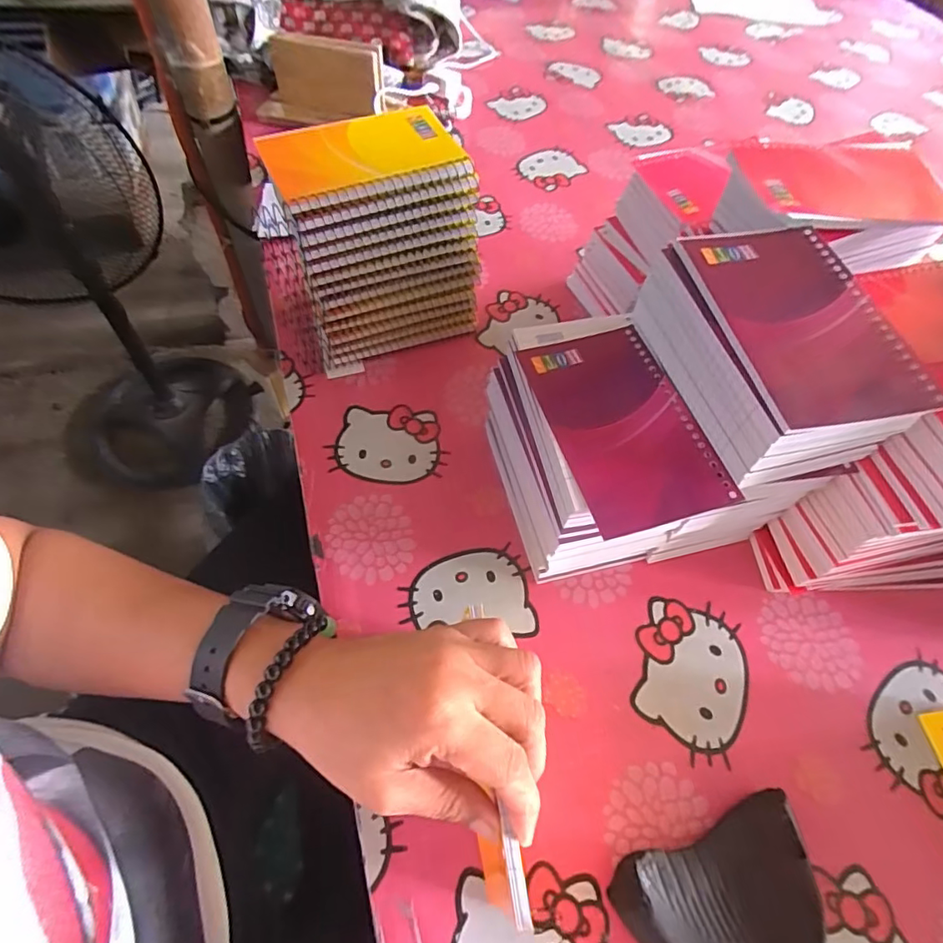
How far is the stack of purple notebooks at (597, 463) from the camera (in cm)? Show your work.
Edge pixels: (563, 322), (645, 559)
Physical span ≈ 16.4 cm
Apparent span = sqrt((645 - 563)^2 + (559 - 322)^2) = 251 px
Focal length ≈ 540 px
Depth = focal length * physical span / apparent span = 540 * 16.4 / 251 = 35.3 cm
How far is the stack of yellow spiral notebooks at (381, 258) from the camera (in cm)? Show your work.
Edge pixels: (352, 118), (422, 344)
Physical span ≈ 18.7 cm
Apparent span = sqrt((422 - 352)^2 + (344 - 118)^2) = 237 px
Depth = focal length * physical span / apparent span = 540 * 18.7 / 237 = 42.6 cm
